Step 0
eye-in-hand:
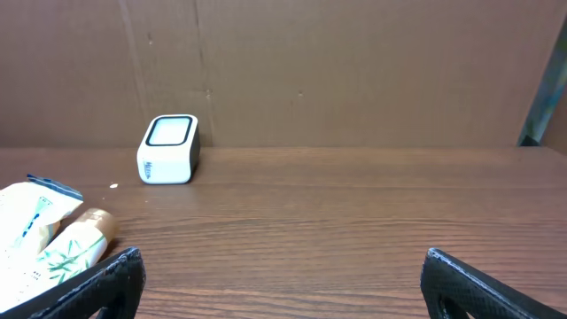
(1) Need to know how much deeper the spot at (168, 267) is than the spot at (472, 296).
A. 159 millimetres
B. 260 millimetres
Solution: B
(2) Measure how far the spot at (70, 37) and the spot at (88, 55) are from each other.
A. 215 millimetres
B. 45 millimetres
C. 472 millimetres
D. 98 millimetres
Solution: B
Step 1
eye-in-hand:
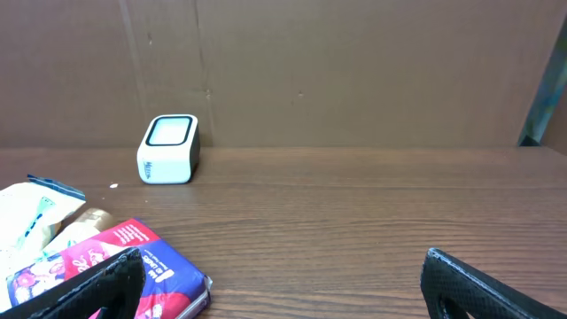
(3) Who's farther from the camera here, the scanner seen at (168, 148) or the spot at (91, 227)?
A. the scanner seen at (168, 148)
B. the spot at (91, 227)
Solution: A
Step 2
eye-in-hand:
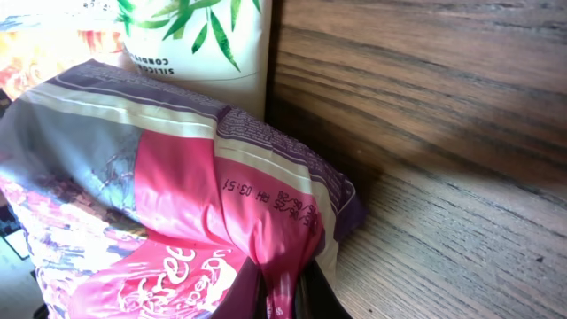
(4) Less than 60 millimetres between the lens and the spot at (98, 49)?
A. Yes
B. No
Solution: B
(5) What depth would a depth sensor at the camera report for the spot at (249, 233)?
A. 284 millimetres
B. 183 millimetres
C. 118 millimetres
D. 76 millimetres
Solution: D
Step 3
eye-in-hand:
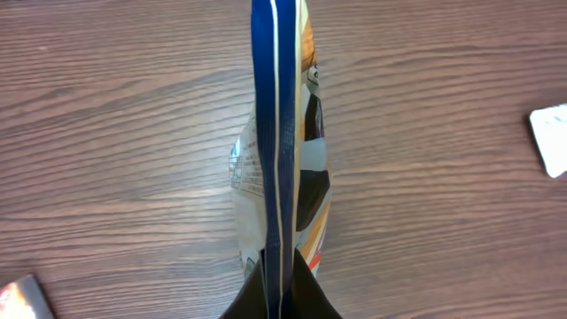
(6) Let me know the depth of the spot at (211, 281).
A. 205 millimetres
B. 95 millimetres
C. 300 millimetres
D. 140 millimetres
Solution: C
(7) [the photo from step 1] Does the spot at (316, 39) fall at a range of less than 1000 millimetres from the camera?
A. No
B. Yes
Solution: B
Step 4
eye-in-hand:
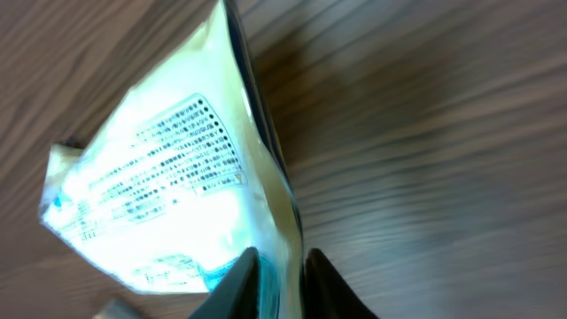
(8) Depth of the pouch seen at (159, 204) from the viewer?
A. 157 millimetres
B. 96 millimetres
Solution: A
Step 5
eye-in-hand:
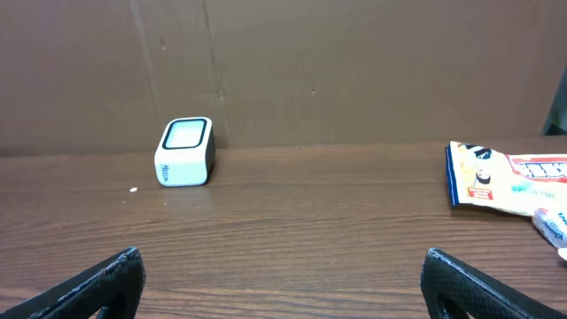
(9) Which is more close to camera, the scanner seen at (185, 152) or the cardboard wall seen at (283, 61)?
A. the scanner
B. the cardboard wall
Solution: A
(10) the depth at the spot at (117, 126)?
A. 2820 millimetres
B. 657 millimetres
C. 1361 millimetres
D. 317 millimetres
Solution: B
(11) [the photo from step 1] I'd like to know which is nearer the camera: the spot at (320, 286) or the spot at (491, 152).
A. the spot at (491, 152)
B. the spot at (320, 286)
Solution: B
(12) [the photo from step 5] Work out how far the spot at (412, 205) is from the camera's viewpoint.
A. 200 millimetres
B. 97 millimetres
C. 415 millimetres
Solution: C
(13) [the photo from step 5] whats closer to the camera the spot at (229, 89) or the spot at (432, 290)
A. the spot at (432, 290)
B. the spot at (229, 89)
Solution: A
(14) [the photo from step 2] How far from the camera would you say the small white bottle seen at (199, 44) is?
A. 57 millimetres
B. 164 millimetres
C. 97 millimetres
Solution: C
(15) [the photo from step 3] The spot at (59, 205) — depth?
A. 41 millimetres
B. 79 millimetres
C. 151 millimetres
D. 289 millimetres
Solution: D
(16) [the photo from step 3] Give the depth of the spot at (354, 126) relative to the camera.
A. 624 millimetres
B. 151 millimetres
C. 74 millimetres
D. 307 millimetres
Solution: D
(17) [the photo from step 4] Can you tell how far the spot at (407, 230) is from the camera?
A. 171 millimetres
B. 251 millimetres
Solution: A
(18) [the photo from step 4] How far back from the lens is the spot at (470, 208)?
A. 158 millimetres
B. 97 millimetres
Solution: A
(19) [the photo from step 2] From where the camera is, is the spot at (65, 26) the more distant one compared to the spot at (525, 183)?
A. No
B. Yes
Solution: B
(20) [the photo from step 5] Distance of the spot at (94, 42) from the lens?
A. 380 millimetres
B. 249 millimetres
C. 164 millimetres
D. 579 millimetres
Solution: D
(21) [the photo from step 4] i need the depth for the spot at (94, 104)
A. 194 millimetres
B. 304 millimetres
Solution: A
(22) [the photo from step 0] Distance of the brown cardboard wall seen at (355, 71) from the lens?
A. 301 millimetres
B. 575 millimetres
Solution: B
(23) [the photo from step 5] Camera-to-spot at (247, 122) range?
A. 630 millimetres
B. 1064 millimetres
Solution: A
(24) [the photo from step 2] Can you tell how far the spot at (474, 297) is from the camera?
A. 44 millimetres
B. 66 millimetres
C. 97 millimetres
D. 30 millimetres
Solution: C
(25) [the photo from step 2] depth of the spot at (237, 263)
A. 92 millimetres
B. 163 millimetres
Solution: A
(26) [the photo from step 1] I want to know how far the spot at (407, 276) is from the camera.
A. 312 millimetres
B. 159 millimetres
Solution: A
